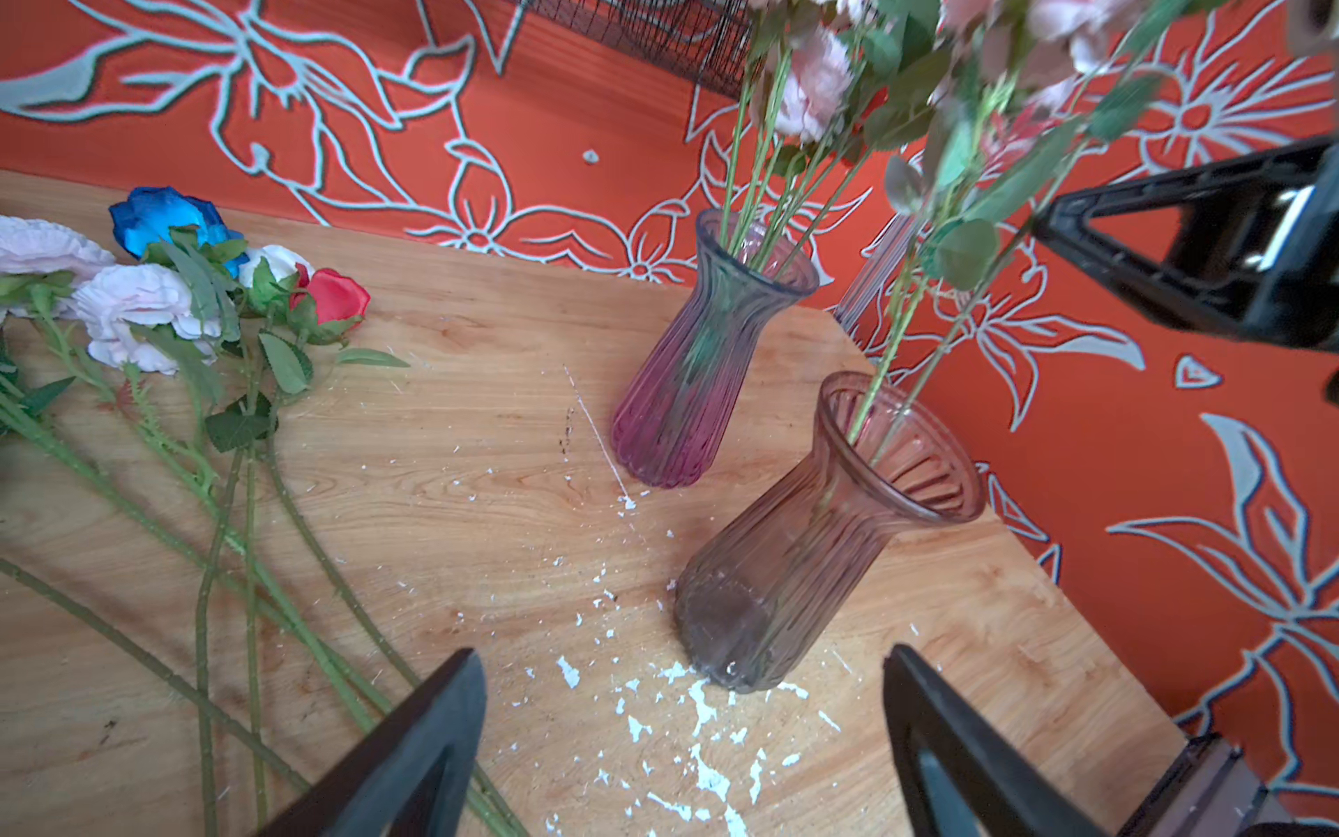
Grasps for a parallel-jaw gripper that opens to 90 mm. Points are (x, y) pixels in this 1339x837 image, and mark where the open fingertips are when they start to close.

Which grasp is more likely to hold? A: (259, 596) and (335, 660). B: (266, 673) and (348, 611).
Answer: B

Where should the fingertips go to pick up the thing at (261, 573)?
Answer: [[266, 654], [327, 608]]

